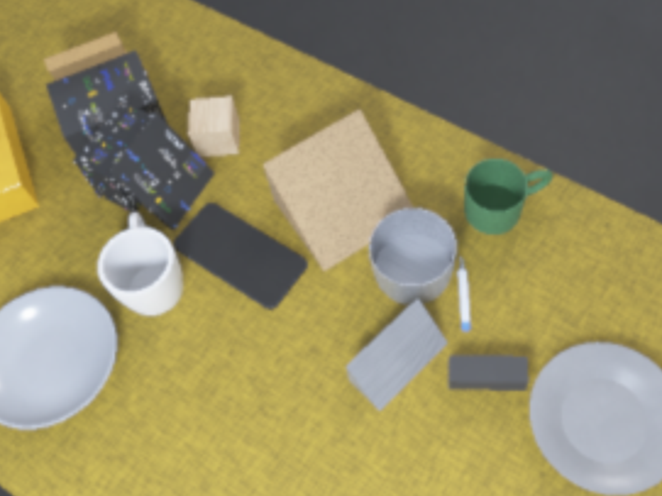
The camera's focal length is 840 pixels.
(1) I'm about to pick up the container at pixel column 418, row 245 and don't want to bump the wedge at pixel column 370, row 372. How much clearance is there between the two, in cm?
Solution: 1.1 centimeters.
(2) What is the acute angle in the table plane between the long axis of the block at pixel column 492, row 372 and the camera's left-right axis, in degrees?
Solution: 3 degrees.
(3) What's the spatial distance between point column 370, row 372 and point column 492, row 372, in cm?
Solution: 13.1 centimeters.
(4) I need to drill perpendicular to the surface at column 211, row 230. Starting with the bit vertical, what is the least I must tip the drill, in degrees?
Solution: 0 degrees.
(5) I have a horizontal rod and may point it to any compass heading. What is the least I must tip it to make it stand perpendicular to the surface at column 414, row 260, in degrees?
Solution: 90 degrees.
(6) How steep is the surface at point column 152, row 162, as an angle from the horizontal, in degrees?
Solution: 57 degrees.
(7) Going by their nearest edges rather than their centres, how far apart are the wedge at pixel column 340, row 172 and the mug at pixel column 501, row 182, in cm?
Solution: 5.8 centimeters.
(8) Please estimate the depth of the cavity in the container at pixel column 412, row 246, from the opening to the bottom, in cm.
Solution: 5.7 centimeters.
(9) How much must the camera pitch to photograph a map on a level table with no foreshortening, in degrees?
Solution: 27 degrees.
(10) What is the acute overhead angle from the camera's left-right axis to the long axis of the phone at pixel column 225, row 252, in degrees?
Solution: 36 degrees.
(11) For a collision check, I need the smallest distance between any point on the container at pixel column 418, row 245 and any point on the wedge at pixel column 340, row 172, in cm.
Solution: 1.4 centimeters.
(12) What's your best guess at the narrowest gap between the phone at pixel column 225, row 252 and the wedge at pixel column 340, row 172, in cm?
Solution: 1.0 centimeters.
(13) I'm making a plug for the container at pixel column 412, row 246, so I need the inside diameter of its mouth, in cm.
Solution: 9.5 centimeters.
